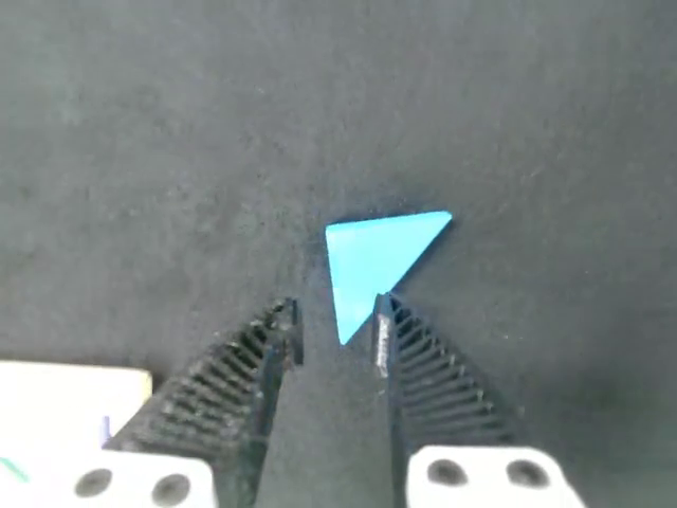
Comparing point x=93, y=490 and point x=25, y=355, the smaller distance from the camera belongs to point x=93, y=490.
Along the camera's viewing axis, point x=410, y=382 is 9.6 centimeters out.
The depth of point x=337, y=402 is 15.3 centimeters.
Straight-line distance, point x=363, y=251 to point x=25, y=355: 10.8 centimeters.
